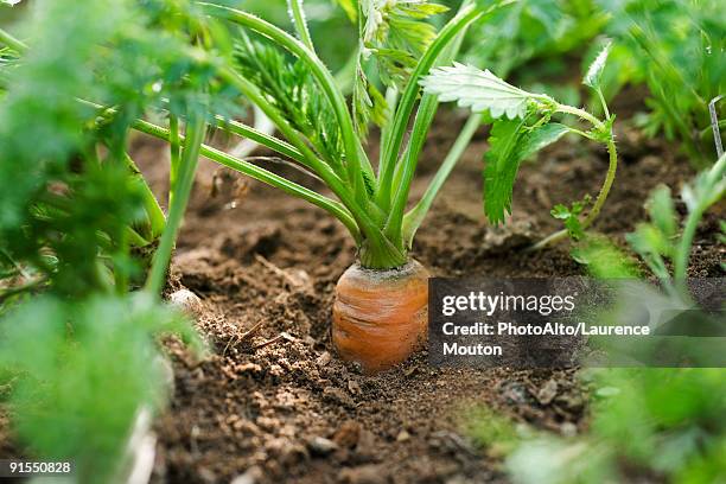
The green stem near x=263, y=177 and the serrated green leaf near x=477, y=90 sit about 8.3cm from each other.
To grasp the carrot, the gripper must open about 3.9cm.
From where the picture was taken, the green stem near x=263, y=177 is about 39.6cm away.
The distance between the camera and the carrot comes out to 41.1cm.
